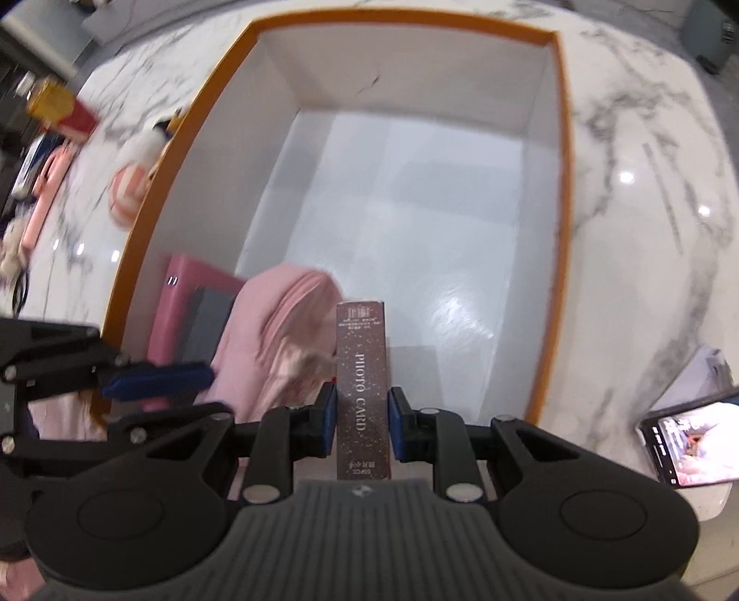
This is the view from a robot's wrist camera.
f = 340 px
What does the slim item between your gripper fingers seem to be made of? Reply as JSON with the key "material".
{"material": "cardboard"}
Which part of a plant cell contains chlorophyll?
The chloroplast
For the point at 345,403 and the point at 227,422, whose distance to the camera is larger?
point at 345,403
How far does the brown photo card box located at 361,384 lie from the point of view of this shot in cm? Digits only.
13.1
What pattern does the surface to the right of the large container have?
Grey marble-like veining
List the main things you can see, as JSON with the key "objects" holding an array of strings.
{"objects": ["black gripper with blue finger pads", "brown photo card box", "large white open box with an orange-brown rim", "pink fabric item", "pink and grey item", "phone with its screen on", "white marble-patterned table"]}
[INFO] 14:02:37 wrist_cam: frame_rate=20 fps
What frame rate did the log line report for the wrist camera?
20 fps
